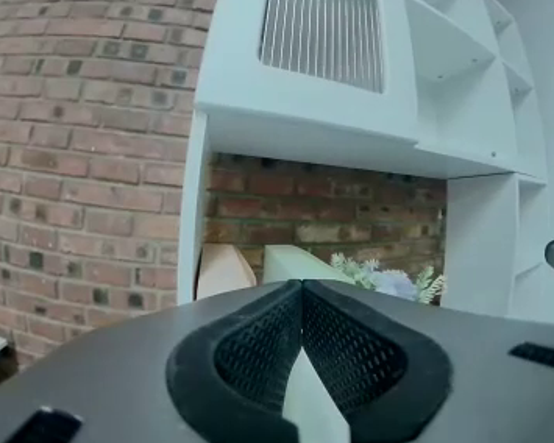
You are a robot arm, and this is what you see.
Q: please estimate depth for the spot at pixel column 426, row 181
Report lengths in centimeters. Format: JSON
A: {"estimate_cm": 69.8}
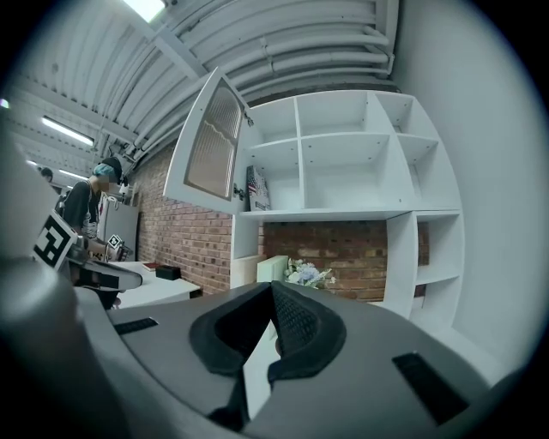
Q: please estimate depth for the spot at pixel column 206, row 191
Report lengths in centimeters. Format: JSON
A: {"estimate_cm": 38.7}
